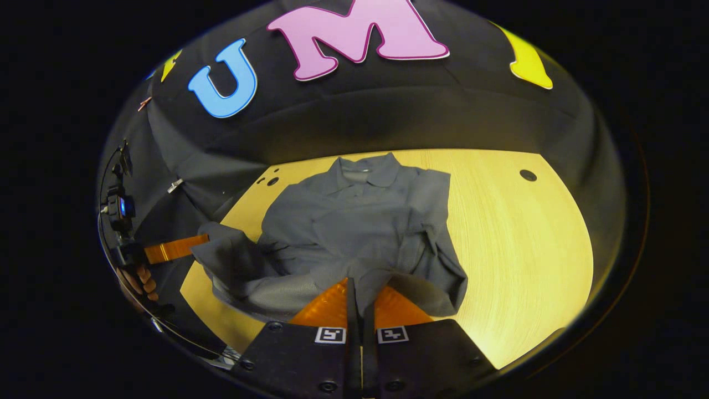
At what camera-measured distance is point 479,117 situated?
0.328m

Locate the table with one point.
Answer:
(515, 238)

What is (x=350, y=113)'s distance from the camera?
0.424 m

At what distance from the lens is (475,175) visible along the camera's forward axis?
14.31 inches

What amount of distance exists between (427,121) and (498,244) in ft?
1.232

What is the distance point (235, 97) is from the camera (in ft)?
1.182

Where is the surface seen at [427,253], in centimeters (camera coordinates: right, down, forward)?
(11.3, 8.8, 25.2)

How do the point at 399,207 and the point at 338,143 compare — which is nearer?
the point at 399,207

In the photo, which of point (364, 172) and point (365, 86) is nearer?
point (365, 86)

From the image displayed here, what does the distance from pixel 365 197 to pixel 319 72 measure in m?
0.365

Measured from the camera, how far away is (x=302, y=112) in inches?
17.07

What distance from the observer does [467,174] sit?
376mm

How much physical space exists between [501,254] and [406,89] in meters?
0.431

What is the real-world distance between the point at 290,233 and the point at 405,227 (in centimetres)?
21.7

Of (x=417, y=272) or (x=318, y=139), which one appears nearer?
(x=417, y=272)

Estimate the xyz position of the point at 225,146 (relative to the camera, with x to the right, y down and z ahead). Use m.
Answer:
(-0.609, -0.304, 0.620)

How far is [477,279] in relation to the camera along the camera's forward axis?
20.2 centimetres

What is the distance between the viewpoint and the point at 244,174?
805mm

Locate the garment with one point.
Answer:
(354,221)
